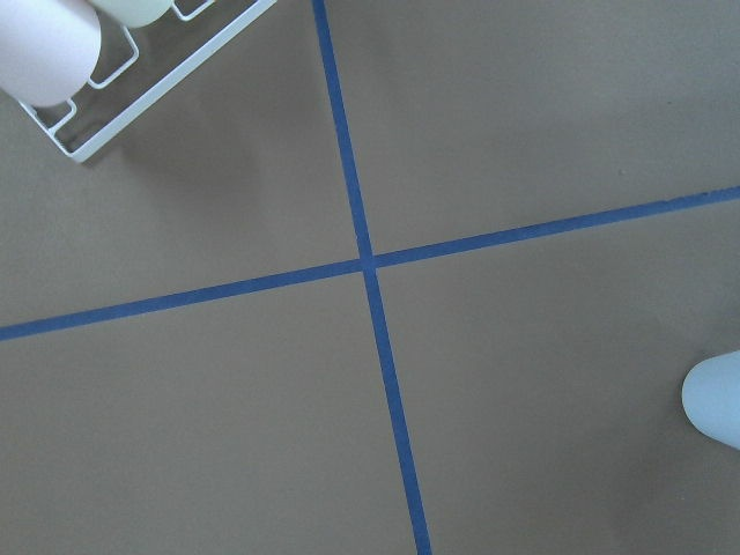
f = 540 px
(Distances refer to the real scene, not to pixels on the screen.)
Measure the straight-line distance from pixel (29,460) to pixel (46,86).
25.8 cm
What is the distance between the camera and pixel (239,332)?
39.6 cm
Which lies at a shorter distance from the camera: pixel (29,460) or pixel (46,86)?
Pixel (46,86)
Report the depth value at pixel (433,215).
41.0 cm
